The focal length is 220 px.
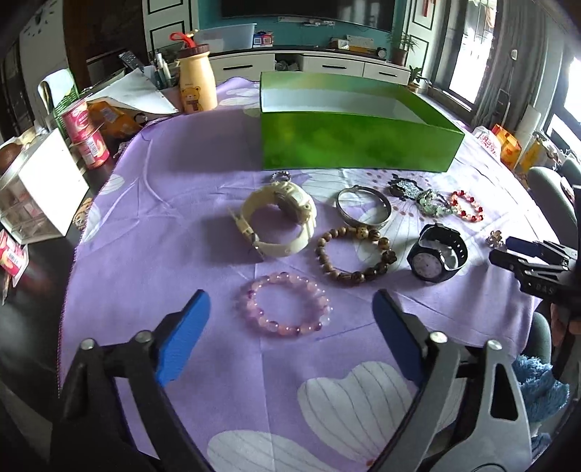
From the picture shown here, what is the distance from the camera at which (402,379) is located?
120mm

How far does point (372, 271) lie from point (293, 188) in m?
0.09

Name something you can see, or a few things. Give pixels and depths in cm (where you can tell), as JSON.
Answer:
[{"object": "cream watch", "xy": [278, 218], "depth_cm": 20.7}, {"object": "green box", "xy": [356, 143], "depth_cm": 23.0}, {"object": "brown wooden bead bracelet", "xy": [354, 256]}, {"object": "purple flowered tablecloth", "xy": [163, 225], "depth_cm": 19.6}, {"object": "black watch", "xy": [438, 258], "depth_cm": 15.0}, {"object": "silver bangle", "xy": [363, 207]}]

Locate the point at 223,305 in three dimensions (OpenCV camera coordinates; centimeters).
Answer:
(-5.0, 5.6, 15.4)

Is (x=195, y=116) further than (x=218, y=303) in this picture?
Yes

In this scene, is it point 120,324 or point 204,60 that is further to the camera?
point 204,60

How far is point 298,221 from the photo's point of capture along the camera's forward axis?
19.4cm

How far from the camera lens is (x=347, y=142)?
0.23m

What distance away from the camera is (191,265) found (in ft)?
0.57

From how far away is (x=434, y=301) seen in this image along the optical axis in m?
0.16

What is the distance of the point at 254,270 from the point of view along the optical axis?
0.570 ft

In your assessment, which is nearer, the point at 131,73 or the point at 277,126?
the point at 277,126

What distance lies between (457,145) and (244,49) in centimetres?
180.7

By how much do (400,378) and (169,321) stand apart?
15.4cm

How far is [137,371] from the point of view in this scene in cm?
4.8

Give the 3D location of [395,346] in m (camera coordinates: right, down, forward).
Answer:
(0.045, 0.049, 0.077)

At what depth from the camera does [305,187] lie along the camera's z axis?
233 mm

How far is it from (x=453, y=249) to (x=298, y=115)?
21.1 cm
